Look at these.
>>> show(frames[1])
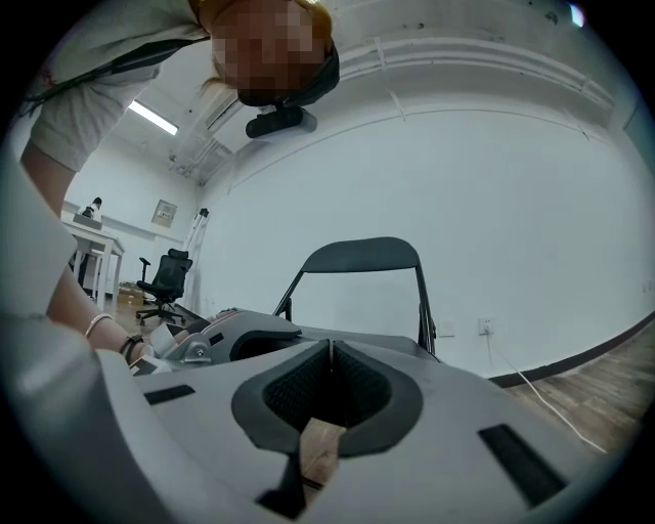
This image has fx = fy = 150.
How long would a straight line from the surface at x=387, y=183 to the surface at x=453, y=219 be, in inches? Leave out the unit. 19.4
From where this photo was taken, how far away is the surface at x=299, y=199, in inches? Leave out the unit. 50.6
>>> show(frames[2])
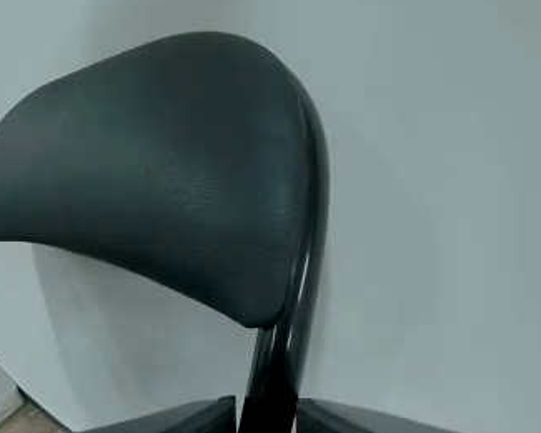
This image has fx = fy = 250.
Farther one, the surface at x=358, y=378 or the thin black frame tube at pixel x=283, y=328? surface at x=358, y=378
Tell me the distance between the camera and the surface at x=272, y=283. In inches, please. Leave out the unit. 3.9
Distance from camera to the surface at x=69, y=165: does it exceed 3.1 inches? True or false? true
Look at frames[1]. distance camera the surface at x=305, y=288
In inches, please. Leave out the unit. 42.5
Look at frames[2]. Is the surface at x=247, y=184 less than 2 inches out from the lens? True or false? false
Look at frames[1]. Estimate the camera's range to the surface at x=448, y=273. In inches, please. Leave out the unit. 28.1
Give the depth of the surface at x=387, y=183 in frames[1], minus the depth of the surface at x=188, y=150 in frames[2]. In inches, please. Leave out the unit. 33.4
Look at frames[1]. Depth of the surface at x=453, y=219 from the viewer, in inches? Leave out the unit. 29.2
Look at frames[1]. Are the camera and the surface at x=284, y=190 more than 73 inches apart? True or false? false
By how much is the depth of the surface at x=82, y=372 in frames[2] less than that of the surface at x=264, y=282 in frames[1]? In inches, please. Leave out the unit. 37.3
